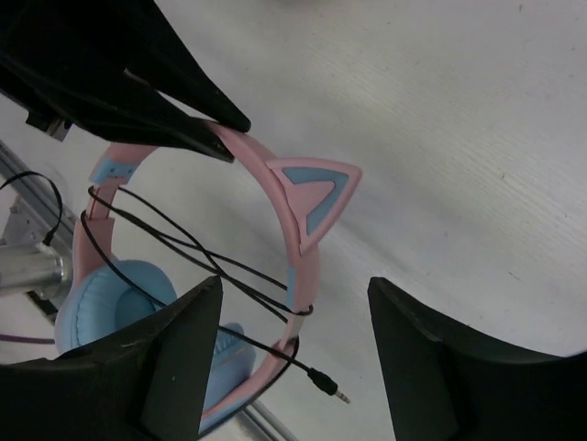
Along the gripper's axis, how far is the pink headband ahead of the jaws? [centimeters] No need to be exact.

5 cm from the fingertips.

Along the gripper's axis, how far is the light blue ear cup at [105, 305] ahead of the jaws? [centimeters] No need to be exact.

3 cm from the fingertips.

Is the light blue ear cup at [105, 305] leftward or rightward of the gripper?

It's left for the light blue ear cup at [105, 305].

